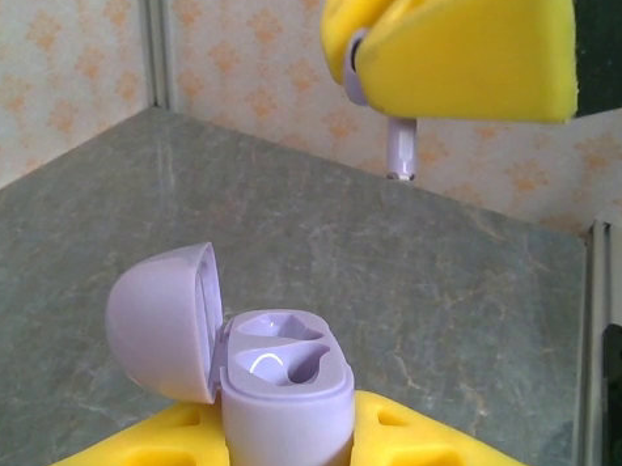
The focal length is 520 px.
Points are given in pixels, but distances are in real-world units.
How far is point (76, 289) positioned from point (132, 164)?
25.6 centimetres

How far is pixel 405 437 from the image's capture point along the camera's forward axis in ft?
0.237

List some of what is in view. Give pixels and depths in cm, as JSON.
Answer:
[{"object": "lilac earbud", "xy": [400, 151], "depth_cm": 11.4}]

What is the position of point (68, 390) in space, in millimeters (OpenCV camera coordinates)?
(-209, 136, 431)

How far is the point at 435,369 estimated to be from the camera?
49.4 centimetres

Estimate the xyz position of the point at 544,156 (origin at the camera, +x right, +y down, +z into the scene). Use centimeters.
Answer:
(31.3, -10.3, 70.9)

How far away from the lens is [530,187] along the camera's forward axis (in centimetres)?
74.0

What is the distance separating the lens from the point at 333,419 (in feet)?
0.230

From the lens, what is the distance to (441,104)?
10.2 centimetres

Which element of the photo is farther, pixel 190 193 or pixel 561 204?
pixel 561 204

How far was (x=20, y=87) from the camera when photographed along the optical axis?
26.02 inches

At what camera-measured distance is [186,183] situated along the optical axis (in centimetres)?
69.8

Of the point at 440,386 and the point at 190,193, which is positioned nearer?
the point at 440,386

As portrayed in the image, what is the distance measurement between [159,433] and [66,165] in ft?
2.376

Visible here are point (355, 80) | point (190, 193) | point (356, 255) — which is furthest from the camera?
point (190, 193)

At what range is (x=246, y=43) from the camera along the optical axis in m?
0.804

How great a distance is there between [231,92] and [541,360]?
2.032 ft

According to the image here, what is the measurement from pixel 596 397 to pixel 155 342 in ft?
1.725
